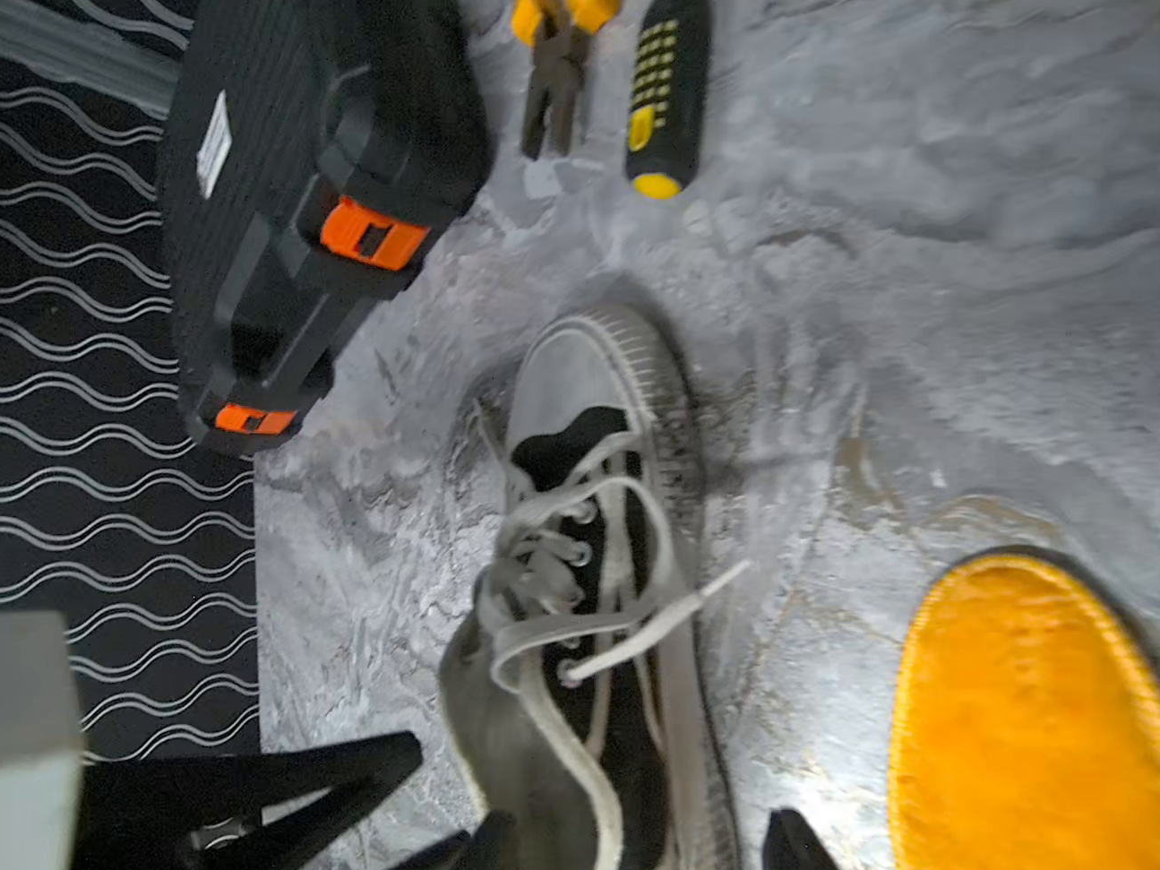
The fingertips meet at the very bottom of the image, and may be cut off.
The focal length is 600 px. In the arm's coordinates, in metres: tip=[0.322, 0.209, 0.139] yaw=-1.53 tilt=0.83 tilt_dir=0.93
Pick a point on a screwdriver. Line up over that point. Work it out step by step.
Screwdriver: at (667, 99)
Where the gripper would land: (906, 685)
Offset right in the image ≈ -0.077 m
Offset up in the image ≈ 0.194 m
Image right, in the arm's axes = (cos(yaw), sin(yaw)) = (cos(-1.53), sin(-1.53)) = (0.041, -0.999)
Image up, in the arm's axes = (-sin(yaw), cos(yaw)) = (0.999, 0.041)
Move = offset right × image right + offset up × image up = -0.077 × (0.041, -0.999) + 0.194 × (0.999, 0.041) = (0.191, 0.085) m
Target = tip + move = (0.322, 0.209) + (0.191, 0.085) = (0.513, 0.294) m
Distance to move = √(0.191² + 0.085²) = 0.209 m
Already lined up (within 0.02 m)? 0.209 ≥ 0.02, so no
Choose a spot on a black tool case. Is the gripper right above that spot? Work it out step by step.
Black tool case: at (327, 148)
Where the gripper would land: (906, 685)
Offset right in the image ≈ -0.254 m
Offset up in the image ≈ 0.220 m
Image right, in the arm's axes = (cos(yaw), sin(yaw)) = (cos(-1.53), sin(-1.53)) = (0.041, -0.999)
Image up, in the arm's axes = (-sin(yaw), cos(yaw)) = (0.999, 0.041)
Move = offset right × image right + offset up × image up = -0.254 × (0.041, -0.999) + 0.220 × (0.999, 0.041) = (0.209, 0.263) m
Target = tip + move = (0.322, 0.209) + (0.209, 0.263) = (0.531, 0.472) m
Distance to move = √(0.209² + 0.263²) = 0.336 m
Lined up (within 0.02 m)? 0.336 ≥ 0.02, so no
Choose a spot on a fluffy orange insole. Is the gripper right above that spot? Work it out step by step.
Fluffy orange insole: at (1056, 831)
Where the gripper would land: (906, 685)
Offset right in the image ≈ 0.039 m
Offset up in the image ≈ -0.030 m
Image right, in the arm's axes = (cos(yaw), sin(yaw)) = (cos(-1.53), sin(-1.53)) = (0.041, -0.999)
Image up, in the arm's axes = (-sin(yaw), cos(yaw)) = (0.999, 0.041)
Move = offset right × image right + offset up × image up = 0.039 × (0.041, -0.999) + (-0.030) × (0.999, 0.041) = (-0.028, -0.040) m
Target = tip + move = (0.322, 0.209) + (-0.028, -0.040) = (0.294, 0.169) m
Distance to move = √((-0.028)² + (-0.040)²) = 0.049 m
Lined up (within 0.02 m)? 0.049 ≥ 0.02, so no
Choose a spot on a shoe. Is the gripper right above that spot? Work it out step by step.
Shoe: at (566, 670)
Where the gripper would land: (906, 685)
Offset right in the image ≈ -0.090 m
Offset up in the image ≈ 0.001 m
Image right, in the arm's axes = (cos(yaw), sin(yaw)) = (cos(-1.53), sin(-1.53)) = (0.041, -0.999)
Image up, in the arm's axes = (-sin(yaw), cos(yaw)) = (0.999, 0.041)
Move = offset right × image right + offset up × image up = -0.090 × (0.041, -0.999) + 0.001 × (0.999, 0.041) = (-0.003, 0.090) m
Target = tip + move = (0.322, 0.209) + (-0.003, 0.090) = (0.319, 0.299) m
Distance to move = √((-0.003)² + 0.090²) = 0.090 m
Lined up (within 0.02 m)? 0.090 ≥ 0.02, so no
